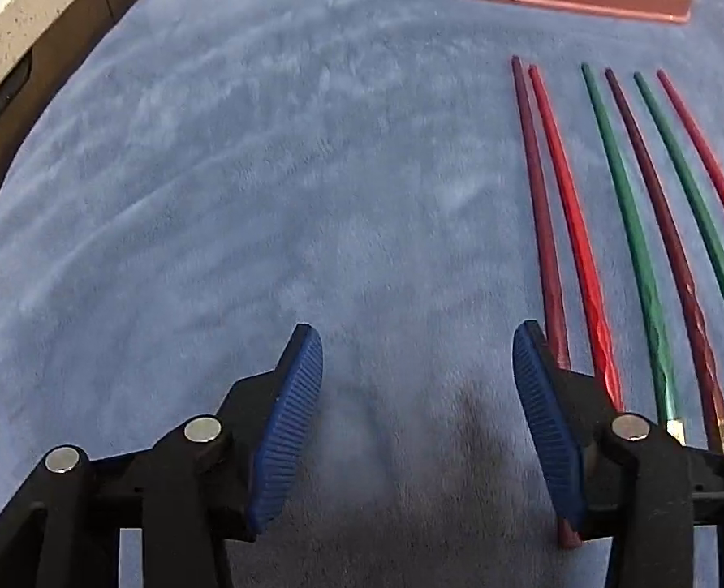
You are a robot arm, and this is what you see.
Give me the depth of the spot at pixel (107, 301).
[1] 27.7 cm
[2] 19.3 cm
[2]
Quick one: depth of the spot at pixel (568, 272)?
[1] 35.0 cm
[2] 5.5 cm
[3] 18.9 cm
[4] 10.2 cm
[3]
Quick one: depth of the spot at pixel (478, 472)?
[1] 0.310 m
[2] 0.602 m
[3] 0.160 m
[3]
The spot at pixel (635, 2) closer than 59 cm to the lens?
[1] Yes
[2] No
[1]
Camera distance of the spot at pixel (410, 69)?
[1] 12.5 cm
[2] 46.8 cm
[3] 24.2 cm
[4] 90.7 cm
[3]
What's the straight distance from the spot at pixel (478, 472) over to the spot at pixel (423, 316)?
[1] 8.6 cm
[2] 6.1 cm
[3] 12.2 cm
[2]
